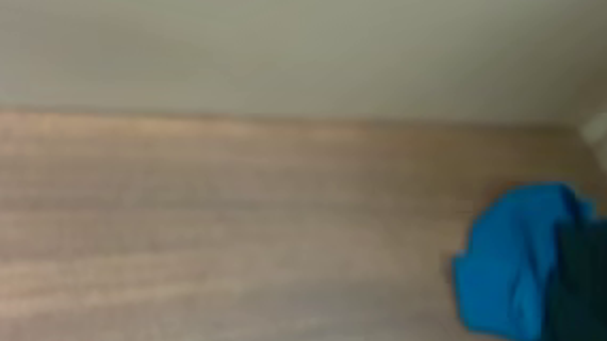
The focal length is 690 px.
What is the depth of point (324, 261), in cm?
62.6
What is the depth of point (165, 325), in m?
0.51
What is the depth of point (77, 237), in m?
0.52
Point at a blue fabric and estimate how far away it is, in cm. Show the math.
Pixel: (505, 265)
Edge pixels: (471, 234), (549, 272)
Apparent span = sqrt((549 - 471)**2 + (272 - 234)**2) = 87 px
Real span ~ 9.5 cm
Distance from the camera = focal length * real span / apparent span = 690 * 9.5 / 87 = 75.3 cm
